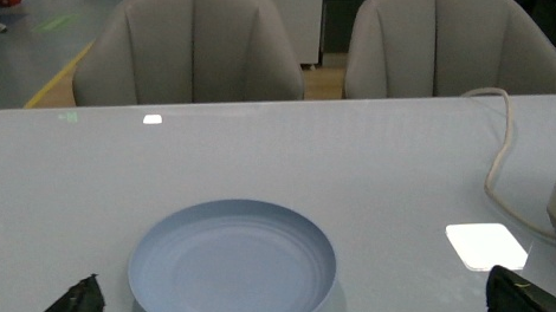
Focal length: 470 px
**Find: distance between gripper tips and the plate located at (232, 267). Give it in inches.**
Looks like 14.9 inches.

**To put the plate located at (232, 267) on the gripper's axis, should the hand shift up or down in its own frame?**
Move the gripper down.

